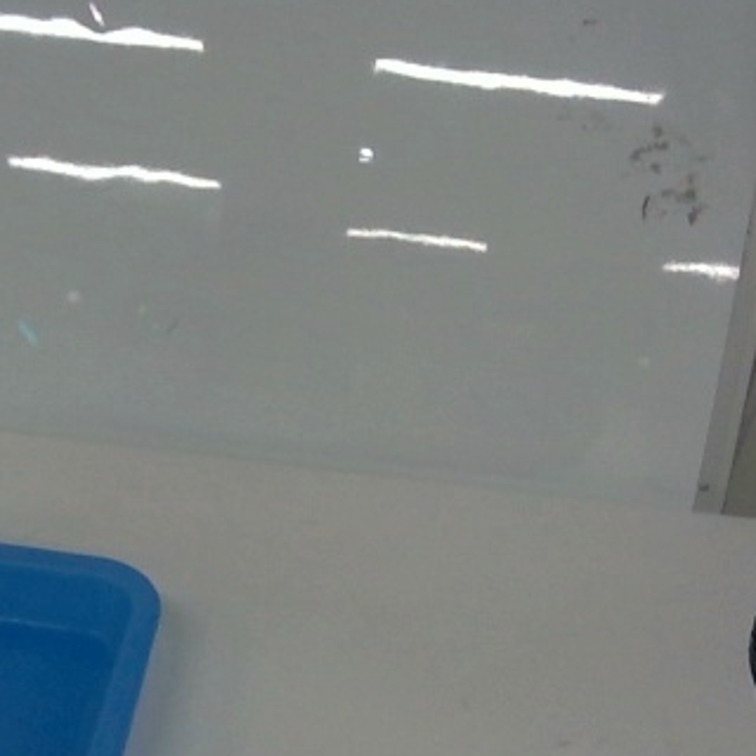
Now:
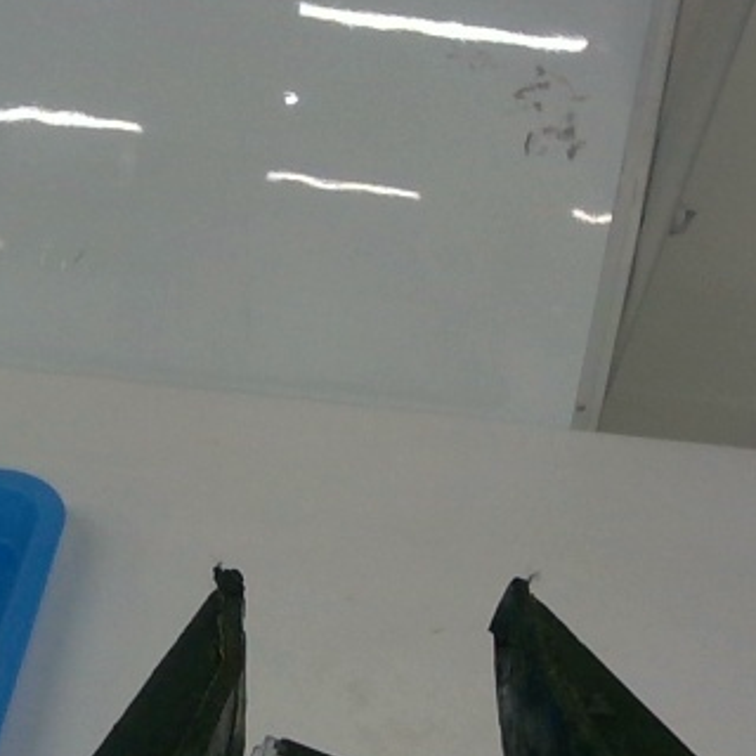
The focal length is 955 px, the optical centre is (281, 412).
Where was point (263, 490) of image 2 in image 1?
[365, 577]
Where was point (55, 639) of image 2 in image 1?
[150, 745]
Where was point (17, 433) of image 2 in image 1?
[107, 512]
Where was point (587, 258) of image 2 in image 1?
[711, 327]
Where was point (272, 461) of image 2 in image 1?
[374, 545]
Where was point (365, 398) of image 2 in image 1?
[468, 474]
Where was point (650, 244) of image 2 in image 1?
out of view
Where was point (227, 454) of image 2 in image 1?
[327, 537]
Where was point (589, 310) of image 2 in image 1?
[712, 382]
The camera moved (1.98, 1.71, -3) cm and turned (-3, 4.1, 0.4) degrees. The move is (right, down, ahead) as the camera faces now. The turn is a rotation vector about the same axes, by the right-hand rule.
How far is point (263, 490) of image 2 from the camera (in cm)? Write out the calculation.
Same point in image 1: (365, 577)
Lens distortion: small
Without the rotation = (365, 577) rotated by (3, -4.1, -0.4) degrees = (297, 525)
Shift in y = 525 - 490 = 35 px
Pixels from centre = 525 - 412 = 113 px
Depth = (focal length * move down - pixels from centre * move ahead) / shift = (955 * 1.71 - 113 * (-3)) / 35 = (1633.05 - (-339)) / 35 = 1972.05 / 35 = 56.3 cm
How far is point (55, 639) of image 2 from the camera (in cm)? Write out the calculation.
Same point in image 1: (150, 745)
Lens distortion: small
Without the rotation = (150, 745) rotated by (3, -4.1, -0.4) degrees = (85, 695)
Shift in y = 695 - 639 = 56 px
Pixels from centre = 695 - 412 = 283 px
Depth = (focal length * move down - pixels from centre * move ahead) / shift = (955 * 1.71 - 283 * (-3)) / 56 = (1633.05 - (-849)) / 56 = 2482.05 / 56 = 44.3 cm
